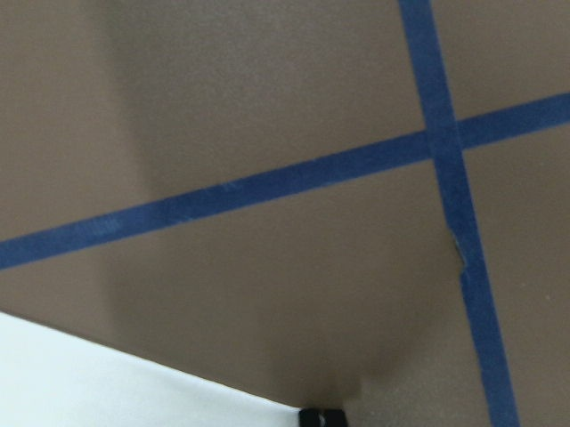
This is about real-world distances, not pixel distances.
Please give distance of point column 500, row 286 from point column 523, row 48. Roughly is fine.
8 cm
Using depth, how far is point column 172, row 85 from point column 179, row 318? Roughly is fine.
8 cm
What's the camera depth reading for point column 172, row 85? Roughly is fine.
14 cm
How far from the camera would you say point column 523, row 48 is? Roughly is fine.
14 cm
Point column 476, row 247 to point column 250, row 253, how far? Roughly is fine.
8 cm
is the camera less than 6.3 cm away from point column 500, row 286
no
